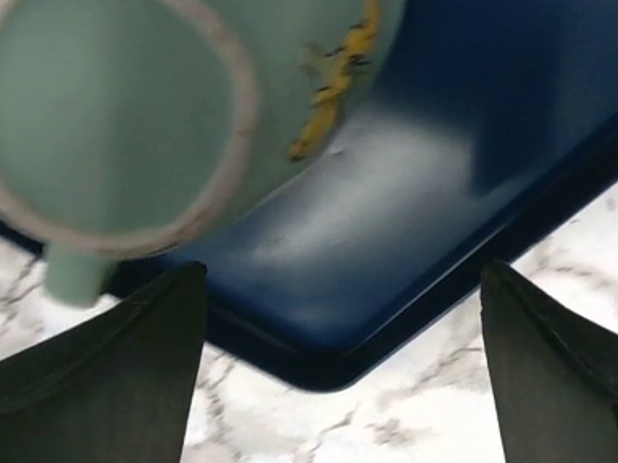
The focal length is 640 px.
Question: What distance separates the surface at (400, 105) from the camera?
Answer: I'd say 5.9 in.

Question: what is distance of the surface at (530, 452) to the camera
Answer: Somewhere near 4.1 in.

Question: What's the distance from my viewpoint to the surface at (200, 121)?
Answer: Somewhere near 3.6 in.

